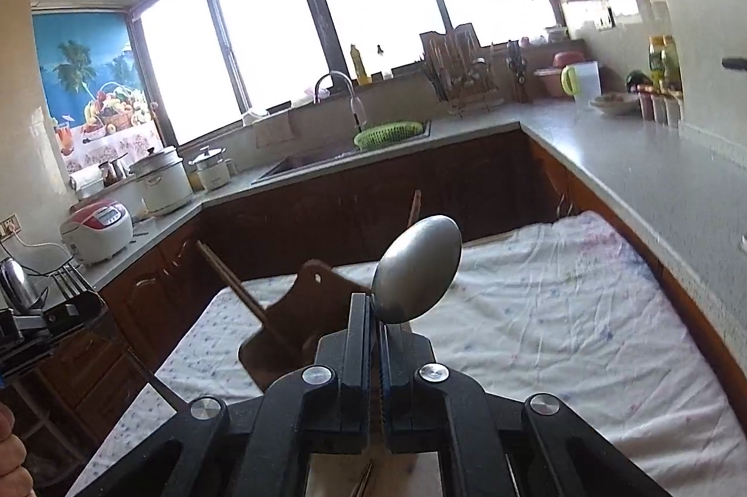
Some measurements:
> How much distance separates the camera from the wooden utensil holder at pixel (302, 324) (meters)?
The wooden utensil holder at pixel (302, 324) lies at roughly 0.316 meters from the camera.
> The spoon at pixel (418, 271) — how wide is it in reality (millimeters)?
The spoon at pixel (418, 271) has a width of 21 millimeters.
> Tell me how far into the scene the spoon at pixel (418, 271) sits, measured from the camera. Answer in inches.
From the lens, the spoon at pixel (418, 271) is about 3.9 inches away.
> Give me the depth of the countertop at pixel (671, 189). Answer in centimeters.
The depth of the countertop at pixel (671, 189) is 41.4 centimeters.
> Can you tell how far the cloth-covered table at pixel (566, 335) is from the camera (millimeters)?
Relative to the camera, the cloth-covered table at pixel (566, 335) sits at a depth of 334 millimeters.
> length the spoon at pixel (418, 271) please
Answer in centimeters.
At full length, the spoon at pixel (418, 271) measures close to 3.7 centimeters.
